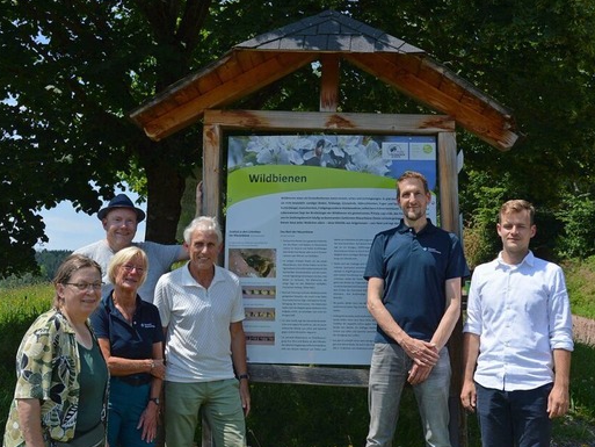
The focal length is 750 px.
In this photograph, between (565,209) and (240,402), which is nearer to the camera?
(240,402)

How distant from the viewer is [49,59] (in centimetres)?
886

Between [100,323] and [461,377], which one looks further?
[461,377]

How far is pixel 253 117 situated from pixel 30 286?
439 inches

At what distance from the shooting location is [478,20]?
881 centimetres

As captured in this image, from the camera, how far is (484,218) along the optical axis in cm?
3110

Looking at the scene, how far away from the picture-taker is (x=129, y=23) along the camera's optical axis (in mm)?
9986

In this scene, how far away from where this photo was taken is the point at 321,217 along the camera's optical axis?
219 inches

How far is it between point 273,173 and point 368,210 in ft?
2.52

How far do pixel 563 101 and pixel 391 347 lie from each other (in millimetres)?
5508

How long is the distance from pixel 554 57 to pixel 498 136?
441cm

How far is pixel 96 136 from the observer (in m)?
9.15

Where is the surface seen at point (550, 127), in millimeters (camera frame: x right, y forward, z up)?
(3164, 9378, 1205)

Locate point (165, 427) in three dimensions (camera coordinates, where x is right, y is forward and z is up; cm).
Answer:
(-85, 483, -131)

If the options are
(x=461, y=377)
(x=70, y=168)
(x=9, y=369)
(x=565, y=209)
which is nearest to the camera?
(x=461, y=377)

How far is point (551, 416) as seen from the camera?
171 inches

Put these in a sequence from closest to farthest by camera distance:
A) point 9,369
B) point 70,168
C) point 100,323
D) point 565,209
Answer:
point 100,323 → point 9,369 → point 70,168 → point 565,209

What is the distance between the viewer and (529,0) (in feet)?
28.0

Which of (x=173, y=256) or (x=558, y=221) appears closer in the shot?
(x=173, y=256)

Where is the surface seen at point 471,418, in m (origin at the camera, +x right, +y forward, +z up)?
(1.78, 7.67, -2.00)

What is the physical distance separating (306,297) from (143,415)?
1.53 meters

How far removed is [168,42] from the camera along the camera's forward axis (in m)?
9.59

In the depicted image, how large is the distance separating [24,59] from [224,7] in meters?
2.63
